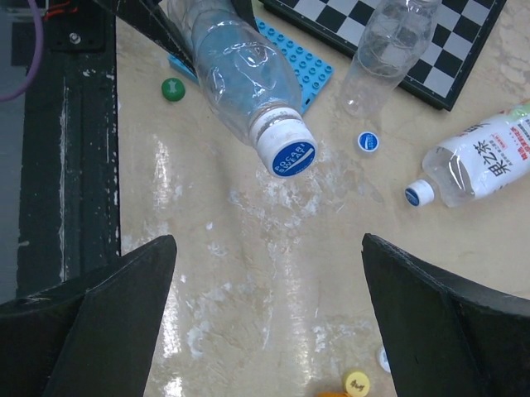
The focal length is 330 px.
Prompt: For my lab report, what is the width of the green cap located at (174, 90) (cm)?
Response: 3.0 centimeters

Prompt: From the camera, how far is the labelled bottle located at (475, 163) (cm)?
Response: 37.7 centimeters

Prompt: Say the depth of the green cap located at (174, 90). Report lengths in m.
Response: 0.424 meters

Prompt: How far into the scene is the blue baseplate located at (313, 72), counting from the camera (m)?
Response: 0.437 meters

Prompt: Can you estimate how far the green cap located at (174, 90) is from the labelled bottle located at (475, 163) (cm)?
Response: 38.2 centimeters

